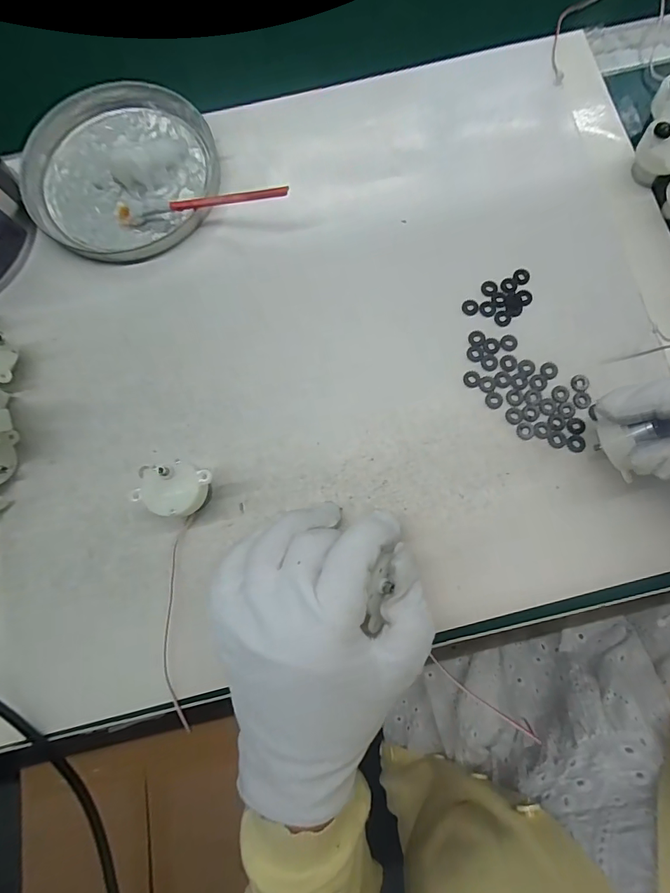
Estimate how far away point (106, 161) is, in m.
0.28
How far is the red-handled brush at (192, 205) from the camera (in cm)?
26.9
